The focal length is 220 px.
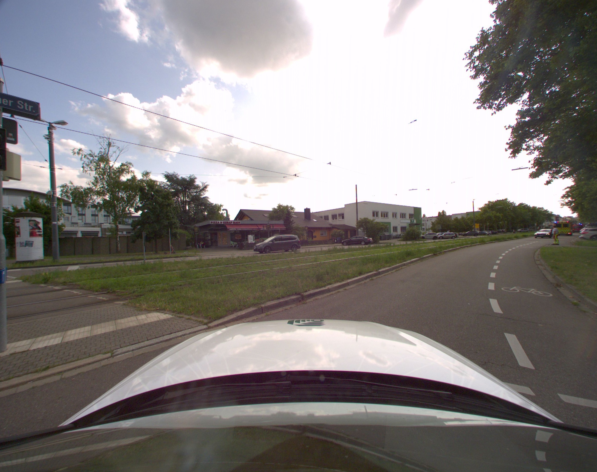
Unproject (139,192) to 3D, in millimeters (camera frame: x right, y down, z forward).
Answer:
(-19847, -5014, 27089)

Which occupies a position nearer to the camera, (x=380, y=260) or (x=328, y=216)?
(x=380, y=260)

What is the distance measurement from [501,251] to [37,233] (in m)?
35.8

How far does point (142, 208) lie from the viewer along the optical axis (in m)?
24.8

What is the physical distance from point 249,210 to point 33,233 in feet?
102

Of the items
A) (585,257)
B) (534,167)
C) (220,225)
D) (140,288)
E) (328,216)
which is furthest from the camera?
(328,216)

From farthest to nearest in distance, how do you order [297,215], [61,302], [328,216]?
[328,216], [297,215], [61,302]

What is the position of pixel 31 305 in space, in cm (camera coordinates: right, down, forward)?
(-672, 172, 554)

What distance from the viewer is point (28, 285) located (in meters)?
8.06

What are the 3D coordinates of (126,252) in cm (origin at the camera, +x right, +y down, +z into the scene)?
(-2313, 226, 2937)

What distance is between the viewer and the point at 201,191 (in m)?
56.8

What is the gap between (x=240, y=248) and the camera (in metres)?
30.3

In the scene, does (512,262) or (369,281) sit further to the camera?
(512,262)

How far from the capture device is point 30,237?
18.4m

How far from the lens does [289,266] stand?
10763mm

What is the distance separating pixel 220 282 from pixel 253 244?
23.2 meters

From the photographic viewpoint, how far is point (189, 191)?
54.7 m

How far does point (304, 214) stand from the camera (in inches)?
1992

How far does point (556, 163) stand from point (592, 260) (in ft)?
24.3

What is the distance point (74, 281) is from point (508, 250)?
77.9ft

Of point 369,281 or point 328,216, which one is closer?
point 369,281

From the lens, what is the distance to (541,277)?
23.8ft

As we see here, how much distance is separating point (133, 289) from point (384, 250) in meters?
17.3
